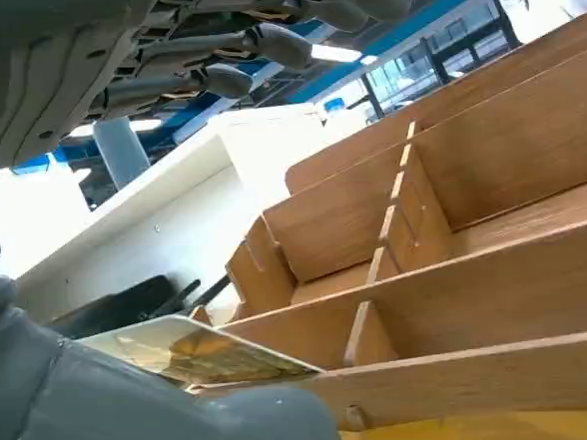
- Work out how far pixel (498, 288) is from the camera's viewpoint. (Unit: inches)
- 4.3 inches
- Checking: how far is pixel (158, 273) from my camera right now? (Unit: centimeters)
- 76.8 centimeters
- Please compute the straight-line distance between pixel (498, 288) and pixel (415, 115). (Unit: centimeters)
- 12.8 centimeters
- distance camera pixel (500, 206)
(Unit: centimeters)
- 18.6 centimeters
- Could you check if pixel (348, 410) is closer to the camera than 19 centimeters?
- yes
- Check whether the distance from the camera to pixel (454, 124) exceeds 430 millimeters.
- no
